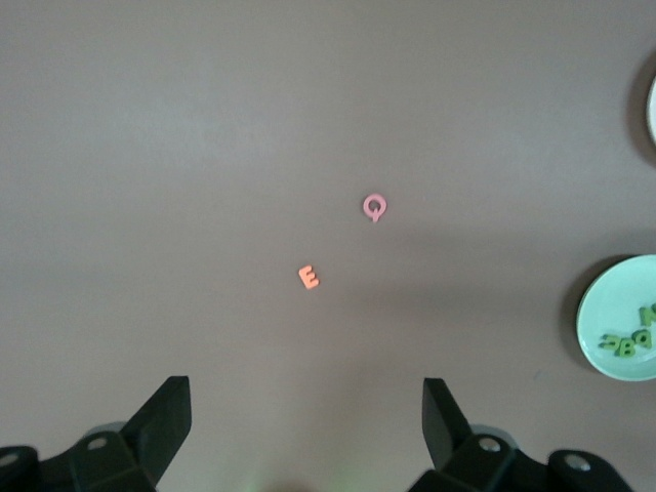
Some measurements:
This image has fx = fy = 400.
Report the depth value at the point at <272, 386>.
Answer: That's 63.9 cm.
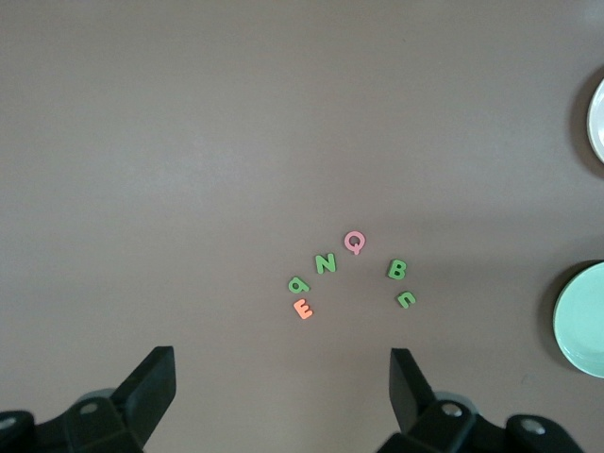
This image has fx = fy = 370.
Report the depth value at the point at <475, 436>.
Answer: That's 9.8 cm.
